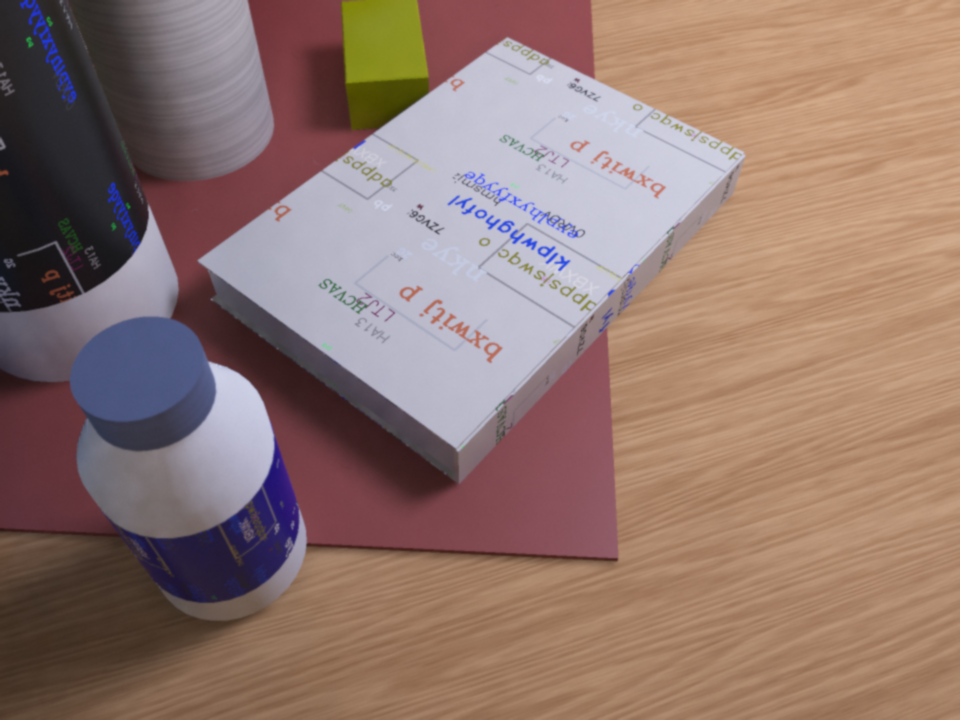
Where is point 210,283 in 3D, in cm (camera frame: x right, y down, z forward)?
(-10.7, -3.0, 34.9)

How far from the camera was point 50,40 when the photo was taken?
24.1 cm

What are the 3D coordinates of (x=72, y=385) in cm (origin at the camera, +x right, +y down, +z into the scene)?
(-9.3, 0.6, 19.9)

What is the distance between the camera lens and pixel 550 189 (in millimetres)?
351

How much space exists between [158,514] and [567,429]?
0.147 meters

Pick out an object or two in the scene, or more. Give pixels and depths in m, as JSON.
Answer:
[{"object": "bottle", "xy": [186, 469], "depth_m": 0.210}]

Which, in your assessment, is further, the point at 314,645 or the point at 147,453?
the point at 314,645

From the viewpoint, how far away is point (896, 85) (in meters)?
0.434

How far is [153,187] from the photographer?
1.252ft

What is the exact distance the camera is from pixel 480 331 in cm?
30.7

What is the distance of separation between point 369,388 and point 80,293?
3.97 inches

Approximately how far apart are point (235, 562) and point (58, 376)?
0.125m

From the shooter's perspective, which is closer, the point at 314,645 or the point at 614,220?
the point at 314,645

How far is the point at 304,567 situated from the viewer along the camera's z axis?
0.282 m

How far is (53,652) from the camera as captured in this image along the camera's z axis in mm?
265

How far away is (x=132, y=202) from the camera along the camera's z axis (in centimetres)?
29.8

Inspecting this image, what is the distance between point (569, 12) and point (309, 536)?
12.51 inches
